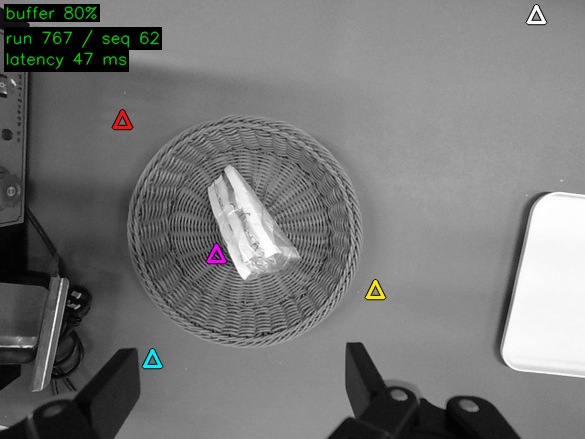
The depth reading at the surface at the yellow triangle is 51 cm.
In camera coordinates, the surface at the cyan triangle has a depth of 52 cm.
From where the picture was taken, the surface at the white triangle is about 45 cm away.
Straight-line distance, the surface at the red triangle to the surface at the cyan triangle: 34 cm.
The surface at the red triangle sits 47 cm from the camera.
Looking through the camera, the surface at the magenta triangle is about 49 cm away.
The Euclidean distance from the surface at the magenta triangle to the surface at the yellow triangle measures 23 cm.
